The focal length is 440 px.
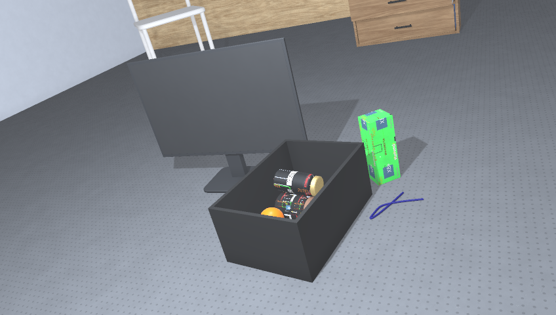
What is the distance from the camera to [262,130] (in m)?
1.421

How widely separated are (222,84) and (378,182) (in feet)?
1.872

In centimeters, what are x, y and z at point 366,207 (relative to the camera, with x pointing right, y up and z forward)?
(24.9, -14.1, 123.4)

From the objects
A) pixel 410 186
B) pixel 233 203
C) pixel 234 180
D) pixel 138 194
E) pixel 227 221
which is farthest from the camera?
pixel 138 194

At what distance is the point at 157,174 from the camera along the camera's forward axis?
70.31 inches

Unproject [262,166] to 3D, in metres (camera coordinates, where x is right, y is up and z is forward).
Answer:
(-0.044, -0.025, 1.255)

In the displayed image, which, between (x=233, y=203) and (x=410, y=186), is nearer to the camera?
(x=233, y=203)

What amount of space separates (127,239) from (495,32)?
218.6 cm

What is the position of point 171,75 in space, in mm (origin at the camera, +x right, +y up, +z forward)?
(-350, 268, 1448)

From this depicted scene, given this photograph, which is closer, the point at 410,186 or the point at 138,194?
the point at 410,186

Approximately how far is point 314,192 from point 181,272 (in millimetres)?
410

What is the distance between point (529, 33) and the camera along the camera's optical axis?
7.442 ft

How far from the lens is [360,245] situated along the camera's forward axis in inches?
43.22

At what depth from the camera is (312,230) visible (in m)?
1.005

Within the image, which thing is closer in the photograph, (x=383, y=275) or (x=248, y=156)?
(x=383, y=275)

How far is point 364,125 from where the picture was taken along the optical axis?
1.266 meters

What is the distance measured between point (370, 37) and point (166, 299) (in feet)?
7.235

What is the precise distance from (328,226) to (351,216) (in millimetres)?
126

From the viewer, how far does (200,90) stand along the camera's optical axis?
1434 millimetres

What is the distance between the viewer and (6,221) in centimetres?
172.3

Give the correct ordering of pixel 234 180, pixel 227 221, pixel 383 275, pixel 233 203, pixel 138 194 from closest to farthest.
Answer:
pixel 383 275, pixel 227 221, pixel 233 203, pixel 234 180, pixel 138 194

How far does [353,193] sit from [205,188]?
1.942ft

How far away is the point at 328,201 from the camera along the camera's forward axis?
1.061m
